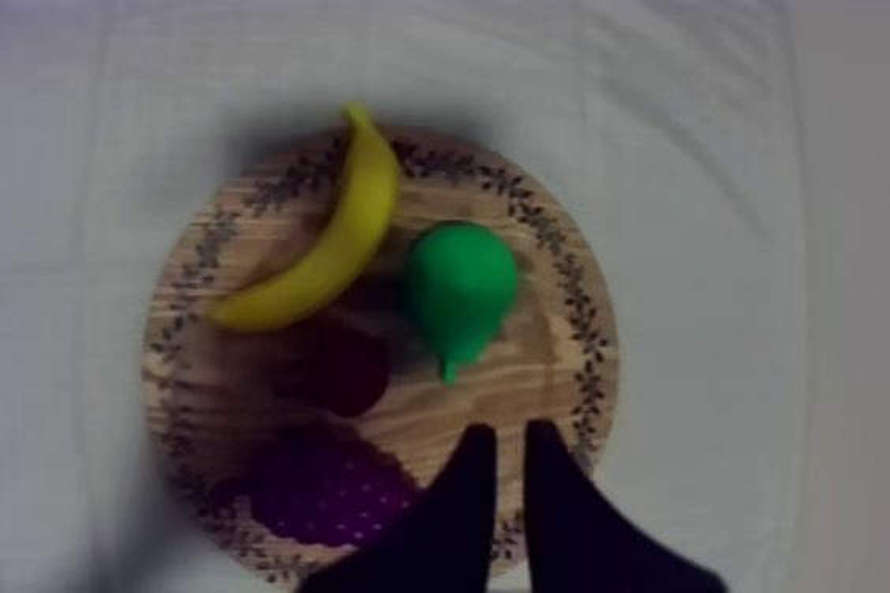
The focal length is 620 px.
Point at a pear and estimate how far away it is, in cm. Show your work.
Pixel: (459, 287)
Endpoints: (434, 228), (490, 341)
Apparent size = √((490 − 434)² + (341 − 228)²) = 126 px
Physical size ≈ 7.2 cm
Distance from the camera = focal length × physical size ÷ apparent size = 620 × 7.2 ÷ 126 = 35.4 cm
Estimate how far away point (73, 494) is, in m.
0.284
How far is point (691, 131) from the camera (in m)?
0.448
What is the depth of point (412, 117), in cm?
36.6
